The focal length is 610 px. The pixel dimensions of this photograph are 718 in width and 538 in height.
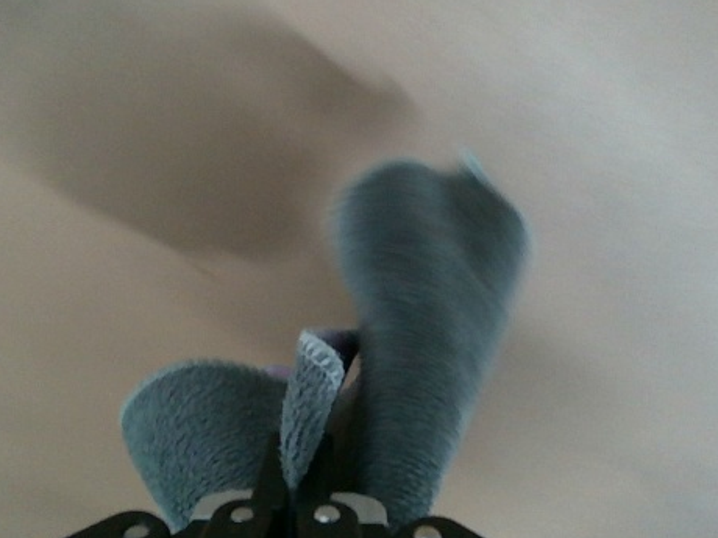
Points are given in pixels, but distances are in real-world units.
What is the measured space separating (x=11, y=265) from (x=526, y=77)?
32.4 cm

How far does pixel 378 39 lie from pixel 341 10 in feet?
0.079

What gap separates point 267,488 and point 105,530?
34 mm

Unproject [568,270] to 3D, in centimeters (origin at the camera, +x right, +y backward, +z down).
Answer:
(13.6, -39.8, 0.1)

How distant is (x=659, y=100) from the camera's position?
0.340 meters

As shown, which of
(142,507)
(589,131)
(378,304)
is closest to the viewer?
(378,304)

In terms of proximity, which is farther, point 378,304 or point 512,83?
point 512,83

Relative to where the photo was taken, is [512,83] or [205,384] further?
[512,83]

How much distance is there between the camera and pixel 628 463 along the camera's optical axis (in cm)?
50.6

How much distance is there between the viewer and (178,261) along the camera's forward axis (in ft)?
1.223

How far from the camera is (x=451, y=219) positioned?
33.4 cm

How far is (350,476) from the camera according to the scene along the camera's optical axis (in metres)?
0.187

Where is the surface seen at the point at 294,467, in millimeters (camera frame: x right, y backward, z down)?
(-16, -148, 48)

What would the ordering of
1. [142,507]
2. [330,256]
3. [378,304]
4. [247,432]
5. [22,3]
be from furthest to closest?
[142,507]
[330,256]
[22,3]
[378,304]
[247,432]

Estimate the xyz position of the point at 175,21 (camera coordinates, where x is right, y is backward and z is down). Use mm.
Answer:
(-92, -297, -124)

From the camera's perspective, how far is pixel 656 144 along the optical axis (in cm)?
35.4

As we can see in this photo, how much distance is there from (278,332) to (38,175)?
176mm

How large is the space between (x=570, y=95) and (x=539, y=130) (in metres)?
0.024

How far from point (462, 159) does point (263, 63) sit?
0.408ft

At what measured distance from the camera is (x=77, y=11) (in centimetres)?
29.1

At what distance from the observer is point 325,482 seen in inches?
5.37

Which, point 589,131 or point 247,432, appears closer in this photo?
point 247,432

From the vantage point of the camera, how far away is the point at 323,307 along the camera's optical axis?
1.311ft
